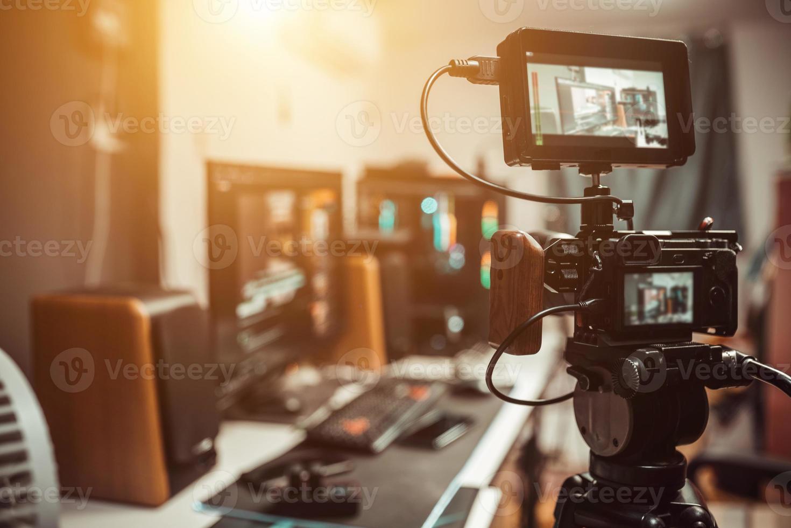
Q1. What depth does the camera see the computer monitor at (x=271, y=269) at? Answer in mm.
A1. I'd say 1136 millimetres.

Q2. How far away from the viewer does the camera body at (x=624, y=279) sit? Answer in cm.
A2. The camera body at (x=624, y=279) sits about 61.7 centimetres away.

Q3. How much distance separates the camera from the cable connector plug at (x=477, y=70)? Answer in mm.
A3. I'd say 643 millimetres.

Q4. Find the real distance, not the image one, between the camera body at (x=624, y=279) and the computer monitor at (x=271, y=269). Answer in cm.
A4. Around 63.7 centimetres.

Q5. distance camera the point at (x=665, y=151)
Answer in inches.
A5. Estimated at 26.5 inches.

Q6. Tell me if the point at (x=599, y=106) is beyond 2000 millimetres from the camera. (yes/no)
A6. no

